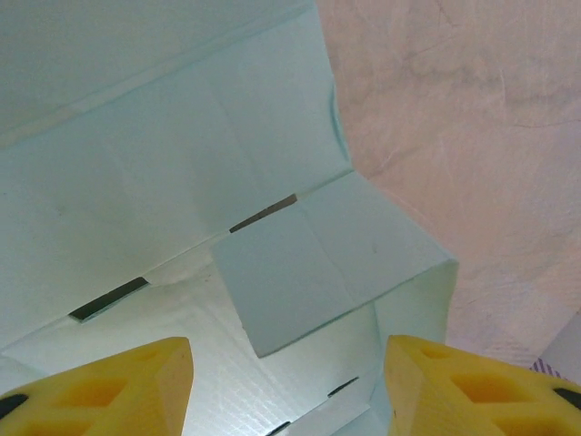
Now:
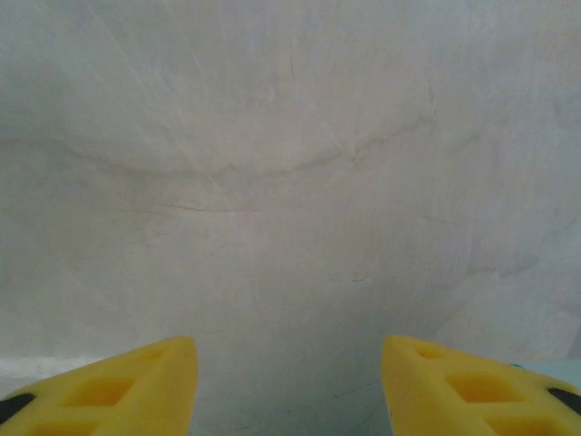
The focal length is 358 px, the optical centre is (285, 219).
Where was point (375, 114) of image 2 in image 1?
out of view
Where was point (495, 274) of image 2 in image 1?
[499, 96]
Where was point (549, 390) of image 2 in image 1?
on the gripper
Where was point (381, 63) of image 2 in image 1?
out of view
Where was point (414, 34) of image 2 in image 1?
out of view
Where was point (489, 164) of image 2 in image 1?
out of view
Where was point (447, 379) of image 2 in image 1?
on the gripper
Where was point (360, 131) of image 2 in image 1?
out of view
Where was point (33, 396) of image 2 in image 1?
on the gripper
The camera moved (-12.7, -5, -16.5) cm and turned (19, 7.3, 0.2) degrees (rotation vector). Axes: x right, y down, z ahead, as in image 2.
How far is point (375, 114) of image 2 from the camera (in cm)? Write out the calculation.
In image 1: out of view, so can't triangulate
Depth ≈ 18.4 cm
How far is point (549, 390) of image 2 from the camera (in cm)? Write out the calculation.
In image 1: it moves with the camera, so can't triangulate
Depth ≈ 6.3 cm
